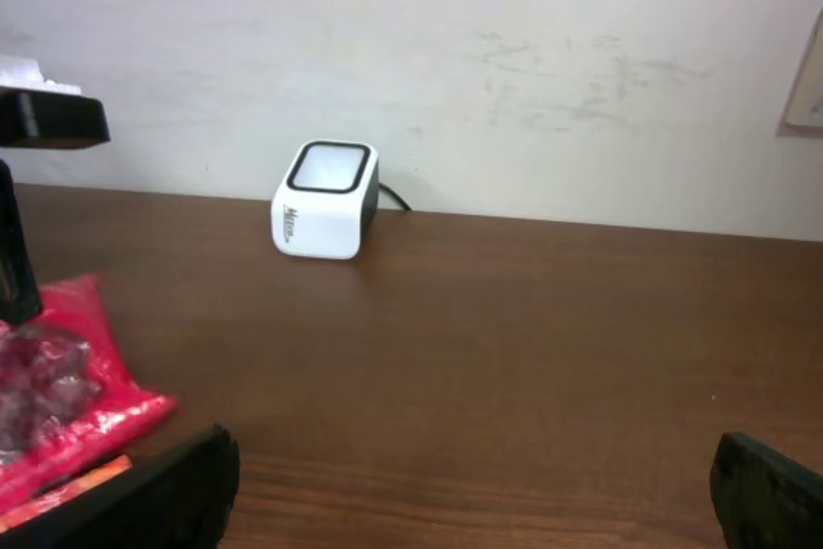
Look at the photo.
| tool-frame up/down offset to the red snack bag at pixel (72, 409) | 11.2 cm down |
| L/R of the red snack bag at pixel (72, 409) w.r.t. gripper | left |
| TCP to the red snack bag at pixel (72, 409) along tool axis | 14.4 cm |
